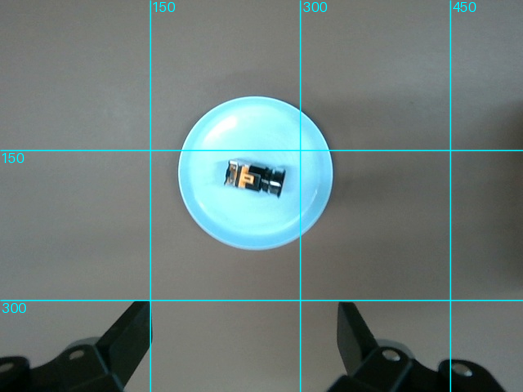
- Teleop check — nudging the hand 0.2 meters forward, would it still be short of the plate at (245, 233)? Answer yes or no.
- Yes.
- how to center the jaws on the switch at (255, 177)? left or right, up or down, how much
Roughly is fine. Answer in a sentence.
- Aligning the claw with the switch at (255, 177) in the end effector's frame takes 0.00 meters right and 0.07 meters up.
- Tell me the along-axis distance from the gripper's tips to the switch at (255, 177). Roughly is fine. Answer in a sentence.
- In the gripper's forward direction, the gap from the tips to the switch at (255, 177) measures 0.20 meters.
